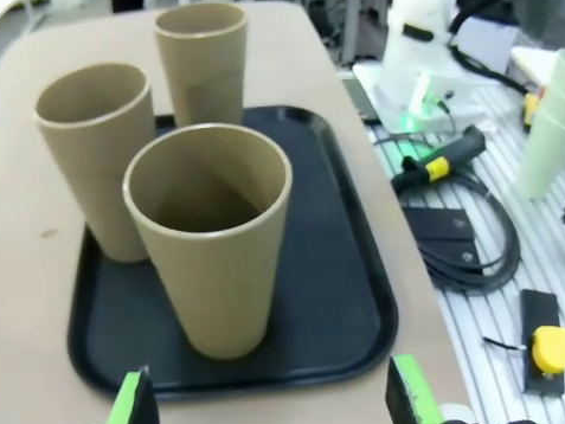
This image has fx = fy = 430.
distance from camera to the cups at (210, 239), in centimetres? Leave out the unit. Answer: 18.9
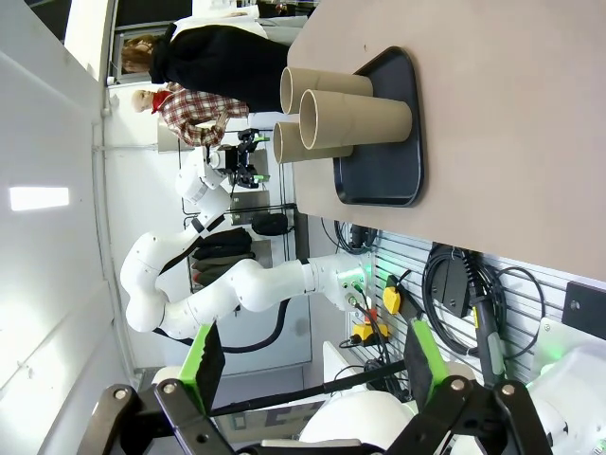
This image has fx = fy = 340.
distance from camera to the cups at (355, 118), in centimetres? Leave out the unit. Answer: 45.3
